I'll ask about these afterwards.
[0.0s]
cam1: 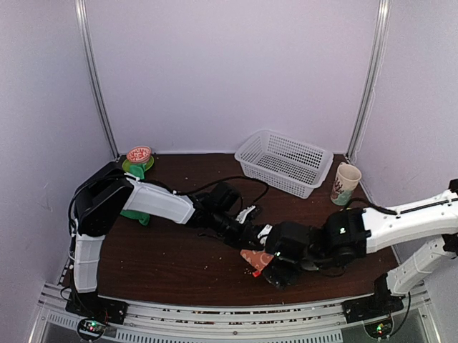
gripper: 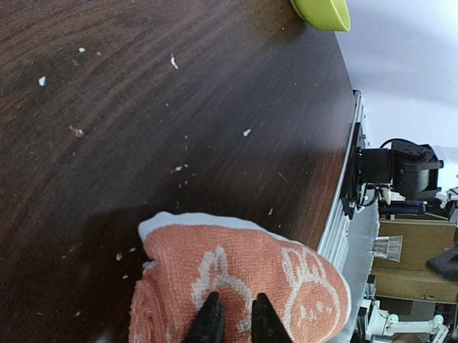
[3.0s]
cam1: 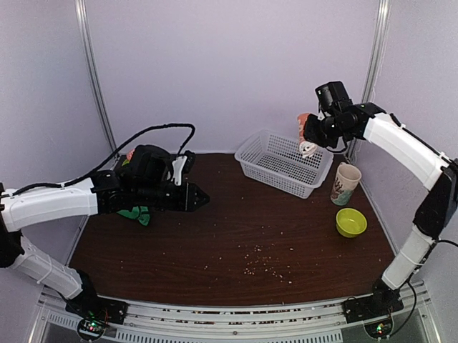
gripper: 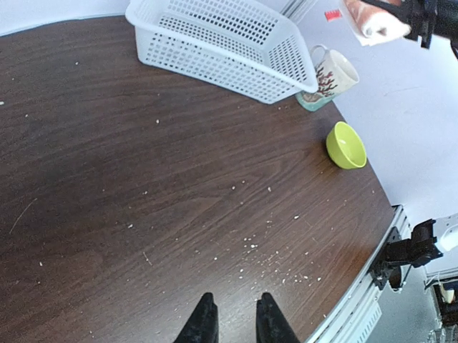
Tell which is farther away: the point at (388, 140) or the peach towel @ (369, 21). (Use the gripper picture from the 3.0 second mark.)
the point at (388, 140)

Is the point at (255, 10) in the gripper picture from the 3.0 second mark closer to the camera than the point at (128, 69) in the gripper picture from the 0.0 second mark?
no

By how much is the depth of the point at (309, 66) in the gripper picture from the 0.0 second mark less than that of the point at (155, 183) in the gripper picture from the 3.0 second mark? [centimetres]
5.0 cm

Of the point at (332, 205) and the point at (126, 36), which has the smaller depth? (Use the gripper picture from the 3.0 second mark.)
the point at (126, 36)

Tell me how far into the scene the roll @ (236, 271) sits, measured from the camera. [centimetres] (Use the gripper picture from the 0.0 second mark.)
9.5 cm

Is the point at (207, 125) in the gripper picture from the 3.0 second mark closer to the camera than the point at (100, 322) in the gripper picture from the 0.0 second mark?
no

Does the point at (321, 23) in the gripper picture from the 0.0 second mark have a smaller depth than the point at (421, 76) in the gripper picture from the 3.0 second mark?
yes

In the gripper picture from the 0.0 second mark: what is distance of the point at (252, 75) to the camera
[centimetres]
16.6 cm

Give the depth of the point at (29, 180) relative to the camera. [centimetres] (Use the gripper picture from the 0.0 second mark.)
6.4 cm

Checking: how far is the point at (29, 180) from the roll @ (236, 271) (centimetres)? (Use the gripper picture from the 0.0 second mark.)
8.9 cm

